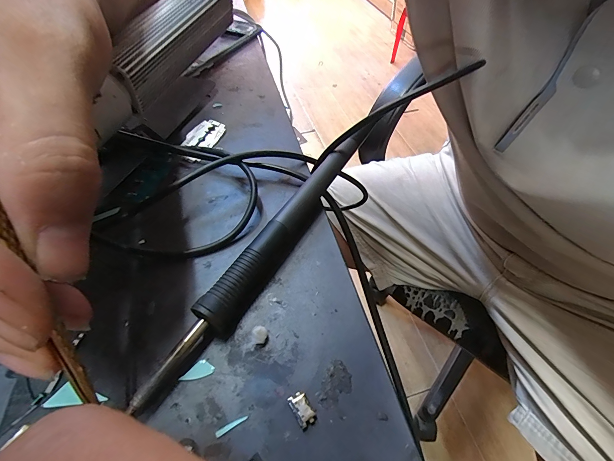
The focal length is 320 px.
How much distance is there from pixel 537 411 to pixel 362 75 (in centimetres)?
188.0

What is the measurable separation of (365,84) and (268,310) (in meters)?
1.91

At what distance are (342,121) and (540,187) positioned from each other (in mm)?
1530

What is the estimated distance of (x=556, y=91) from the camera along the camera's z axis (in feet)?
0.63

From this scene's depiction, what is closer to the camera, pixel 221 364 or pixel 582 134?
pixel 221 364

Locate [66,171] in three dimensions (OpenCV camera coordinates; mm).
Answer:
(-67, -16, 90)

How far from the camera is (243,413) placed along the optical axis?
12.0cm

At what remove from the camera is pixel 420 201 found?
0.45m

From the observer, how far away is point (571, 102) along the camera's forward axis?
0.19 m

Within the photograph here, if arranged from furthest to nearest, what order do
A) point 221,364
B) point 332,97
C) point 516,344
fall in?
point 332,97 > point 516,344 > point 221,364

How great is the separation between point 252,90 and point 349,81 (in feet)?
5.79

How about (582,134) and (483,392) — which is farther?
(483,392)

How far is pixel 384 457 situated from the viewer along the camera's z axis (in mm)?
110

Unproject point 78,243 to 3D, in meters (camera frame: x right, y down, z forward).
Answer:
(-0.069, 0.004, 0.098)

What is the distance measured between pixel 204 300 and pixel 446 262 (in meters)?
0.37

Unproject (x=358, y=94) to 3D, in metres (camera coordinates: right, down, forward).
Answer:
(0.287, -0.748, 1.755)

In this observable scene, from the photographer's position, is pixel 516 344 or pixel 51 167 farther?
pixel 516 344

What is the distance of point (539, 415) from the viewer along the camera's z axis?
34.7 cm

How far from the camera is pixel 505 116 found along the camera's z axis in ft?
0.69

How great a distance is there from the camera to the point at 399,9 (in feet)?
6.56

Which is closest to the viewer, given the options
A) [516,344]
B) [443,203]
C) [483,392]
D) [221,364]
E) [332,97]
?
[221,364]

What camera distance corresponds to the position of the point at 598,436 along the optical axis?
29.0cm
